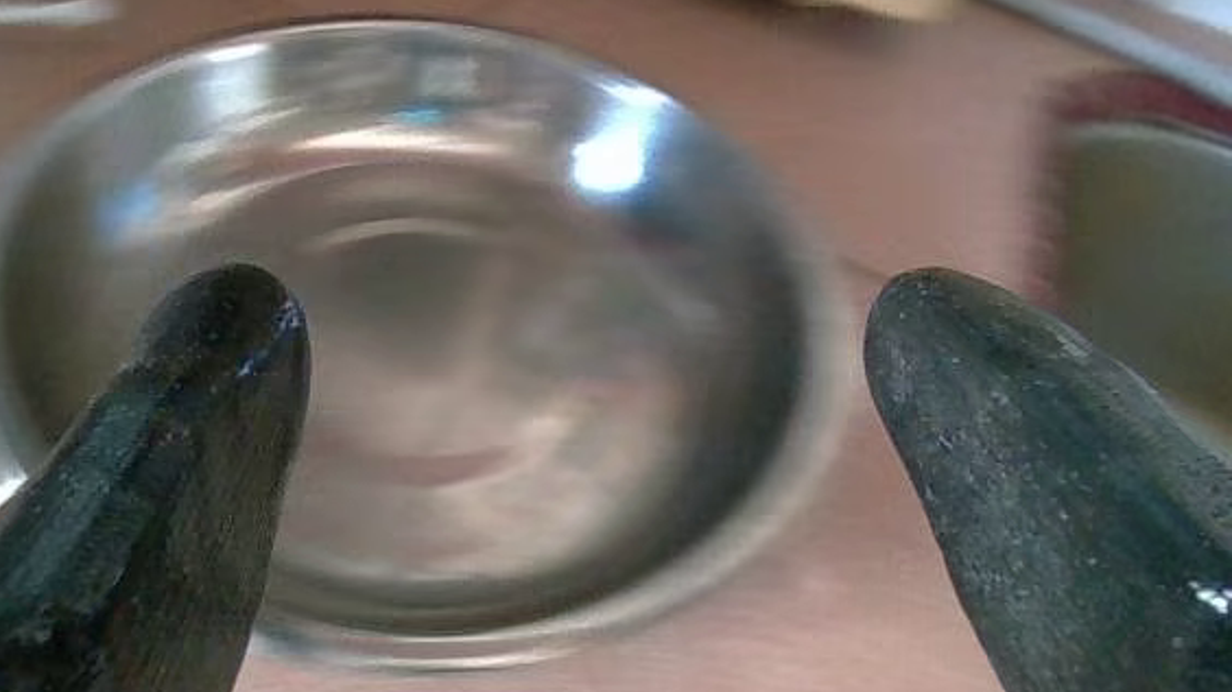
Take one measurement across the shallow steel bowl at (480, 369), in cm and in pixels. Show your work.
Physical span: about 16.2 cm
Opposite edges: (5, 163), (797, 507)
Span in the image = sqrt((797 - 5)^2 + (507 - 163)^2) = 863 px
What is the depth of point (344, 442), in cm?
17.5
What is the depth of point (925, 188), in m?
0.268
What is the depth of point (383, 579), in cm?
15.8
